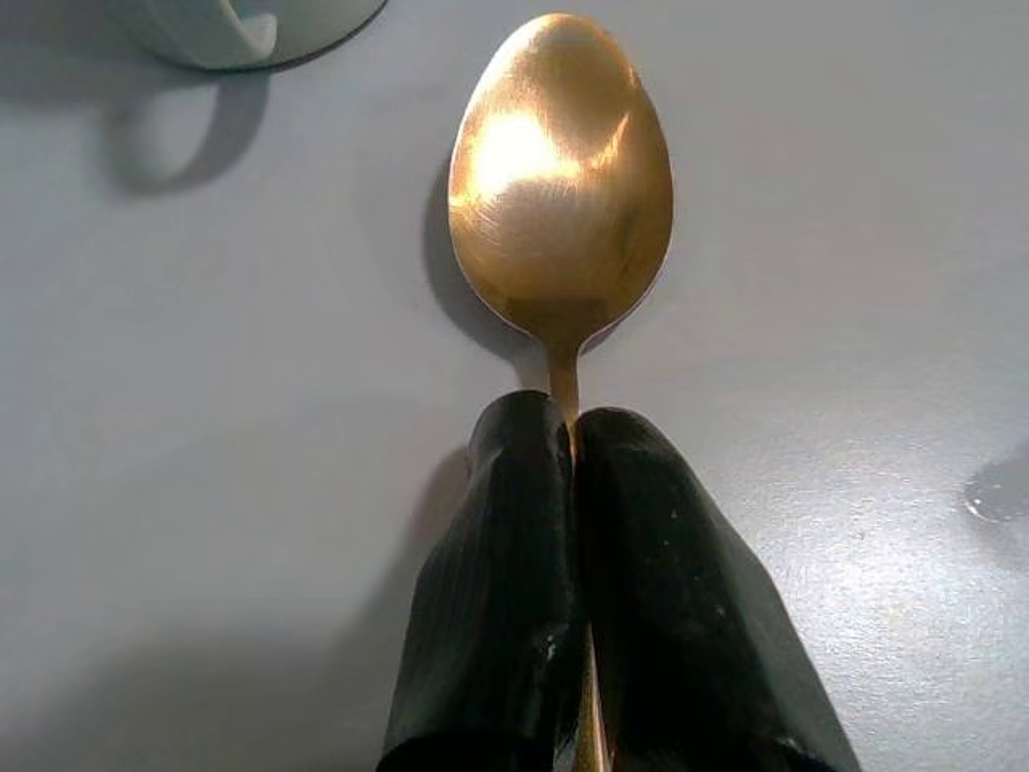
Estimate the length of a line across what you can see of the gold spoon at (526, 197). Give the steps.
Physical size ≈ 4.3 cm
Endpoints: (452, 156), (657, 269)
Size in the image = √((657 − 452)² + (269 − 156)²) = 234 px
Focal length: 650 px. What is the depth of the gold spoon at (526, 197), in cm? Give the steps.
Depth = focal length × physical size / size in the image = 650 × 4.3 / 234 = 11.9 cm
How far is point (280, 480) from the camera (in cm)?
11.8
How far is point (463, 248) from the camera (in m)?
0.119
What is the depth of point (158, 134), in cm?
14.5
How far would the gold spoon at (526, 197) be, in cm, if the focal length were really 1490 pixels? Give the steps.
Depth = focal length × physical size / size in the image = 1490 × 4.3 / 234 = 27.4 cm
